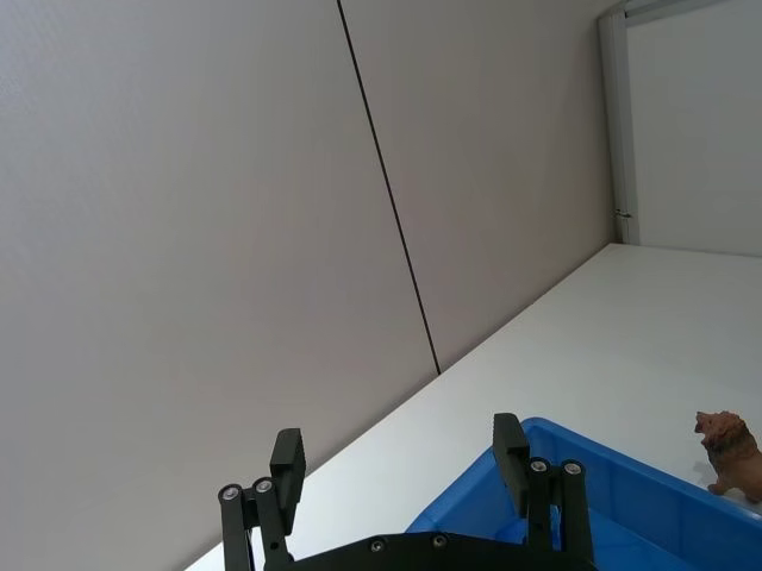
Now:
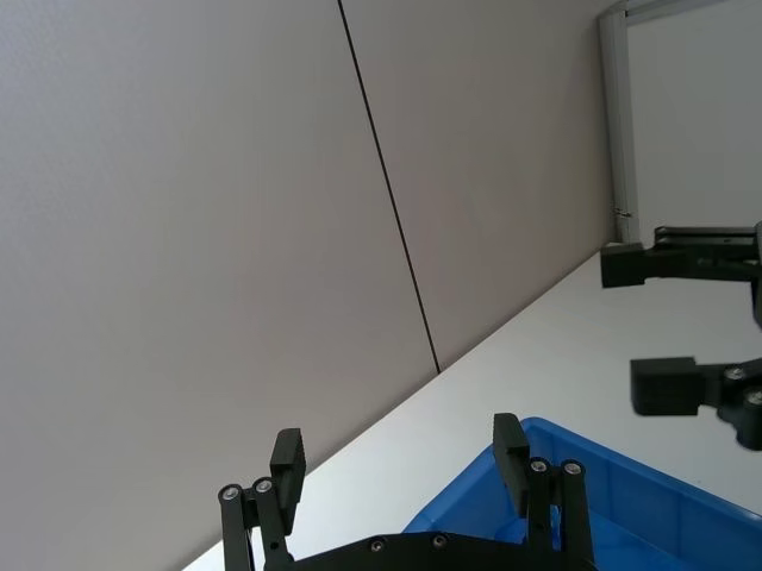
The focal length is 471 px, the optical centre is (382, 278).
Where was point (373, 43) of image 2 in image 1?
[373, 44]
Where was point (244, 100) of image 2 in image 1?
[245, 101]
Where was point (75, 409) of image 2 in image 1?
[77, 410]
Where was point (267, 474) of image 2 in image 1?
[267, 474]
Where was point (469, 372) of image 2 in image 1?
[470, 373]
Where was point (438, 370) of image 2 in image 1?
[439, 371]
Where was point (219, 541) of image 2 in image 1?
[220, 542]
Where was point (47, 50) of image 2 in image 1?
[48, 52]
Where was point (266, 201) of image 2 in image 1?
[266, 202]
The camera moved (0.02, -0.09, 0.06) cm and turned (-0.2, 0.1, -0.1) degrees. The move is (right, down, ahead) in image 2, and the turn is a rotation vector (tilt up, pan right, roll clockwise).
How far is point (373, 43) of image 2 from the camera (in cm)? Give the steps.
Same point in image 1: (373, 44)
Lens distortion: small
With the camera's turn undone = (373, 44) rotated by (0.2, -0.1, 0.1) degrees = (373, 42)
Shift in y = 42 − 43 = -1 px, too small to triangulate
Estimated depth ≈ 46.7 cm
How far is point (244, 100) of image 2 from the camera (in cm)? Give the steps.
Same point in image 1: (245, 101)
Lens distortion: small
With the camera's turn undone = (245, 101) rotated by (0.2, -0.1, 0.1) degrees = (244, 99)
Shift in y = 99 − 100 = -1 px, too small to triangulate
Estimated depth ≈ 39.7 cm
